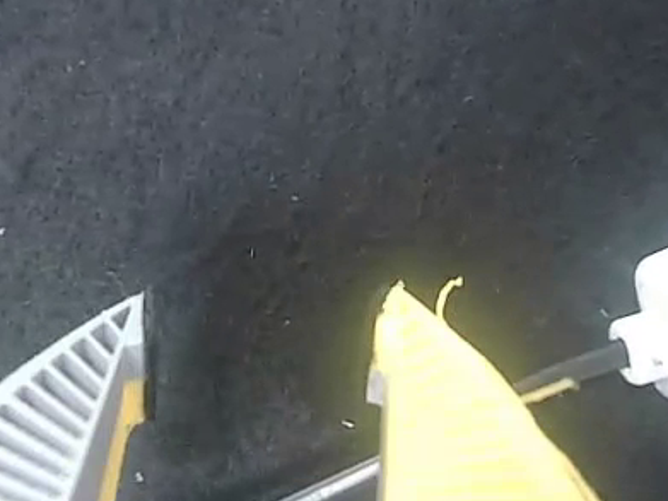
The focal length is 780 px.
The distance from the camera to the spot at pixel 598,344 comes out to 14.9 cm.
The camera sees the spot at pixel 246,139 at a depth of 13.5 cm.
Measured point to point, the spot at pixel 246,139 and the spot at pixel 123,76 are 2.4 cm apart.
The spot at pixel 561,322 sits 14.8 cm from the camera.
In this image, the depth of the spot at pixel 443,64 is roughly 13.8 cm.
